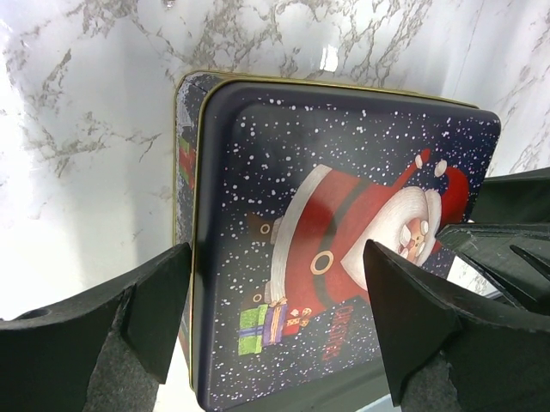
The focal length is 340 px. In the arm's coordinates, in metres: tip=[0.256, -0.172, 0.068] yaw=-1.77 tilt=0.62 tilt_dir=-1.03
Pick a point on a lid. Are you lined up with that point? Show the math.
Lid: pixel (344, 232)
Spot straight below the gripper: (276, 249)
Offset right in the image ~ 0.035 m
Offset up in the image ~ 0.001 m
Image right, in the arm's axes = (cos(yaw), sin(yaw)) = (cos(-1.77), sin(-1.77)) = (-0.198, -0.980)
Image up, in the arm's axes = (-sin(yaw), cos(yaw)) = (0.980, -0.198)
Move = offset right * image right + offset up * image up = 0.035 * (-0.198, -0.980) + 0.001 * (0.980, -0.198) = (-0.006, -0.034) m
Target = tip + move = (0.256, -0.172) + (-0.006, -0.034) = (0.250, -0.206) m
Distance to move = sqrt((-0.006)**2 + (-0.034)**2) = 0.035 m
Lined up (within 0.02 m)? 0.035 >= 0.02, so no
